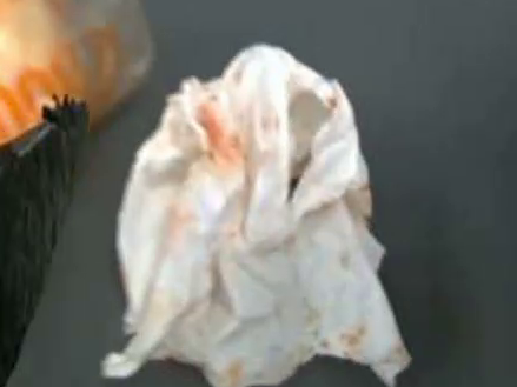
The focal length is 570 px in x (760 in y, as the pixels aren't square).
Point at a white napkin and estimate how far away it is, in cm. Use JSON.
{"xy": [249, 249], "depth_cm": 16.2}
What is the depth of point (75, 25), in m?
0.18
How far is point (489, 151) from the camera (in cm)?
21.6
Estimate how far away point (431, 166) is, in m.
0.21
